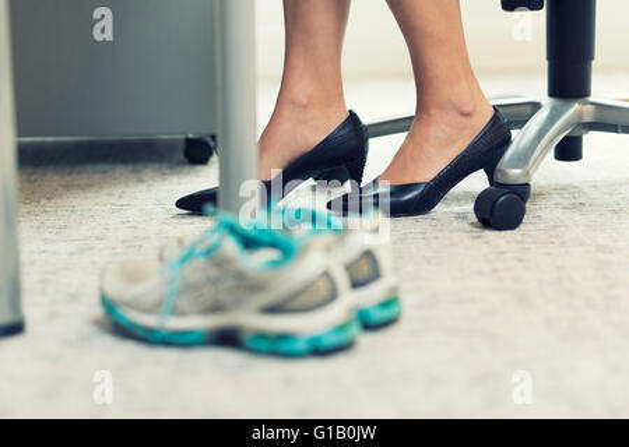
how big is the black high heel shoe seen at (308, 165) lengthwise
Use m. Just the number.
0.26
Which one's further back, the chair caster wheel seen at (501, 207) or the rubber outsole seen at (242, 340)?
chair caster wheel
Depth to the black high heel shoe seen at (308, 165), please. Use m. Just the number.
1.85
Before I do anything, I need to know how wide the chair caster wheel seen at (501, 207) is. Use m. Just the number.
0.05
please estimate depth for the pair of black pumps
Use m. Just the number.
1.89
How long would a straight line from the black high heel shoe seen at (308, 165) to the pair of black pumps seen at (352, 161) be in m? Just the number.
0.08
